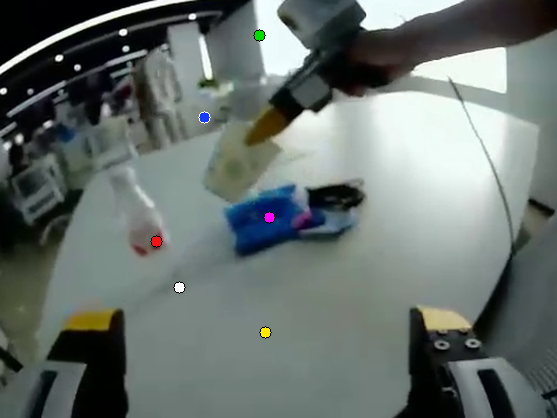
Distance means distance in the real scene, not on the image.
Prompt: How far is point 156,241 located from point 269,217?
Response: 178 mm

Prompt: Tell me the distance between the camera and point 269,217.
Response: 397 mm

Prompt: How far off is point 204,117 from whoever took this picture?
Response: 2861 mm

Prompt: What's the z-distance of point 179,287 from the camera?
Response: 323 mm

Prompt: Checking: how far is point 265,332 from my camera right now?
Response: 254 mm

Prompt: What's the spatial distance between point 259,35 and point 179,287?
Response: 4689 mm

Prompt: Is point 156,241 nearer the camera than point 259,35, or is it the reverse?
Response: point 156,241

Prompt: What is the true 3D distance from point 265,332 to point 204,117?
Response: 3037 mm

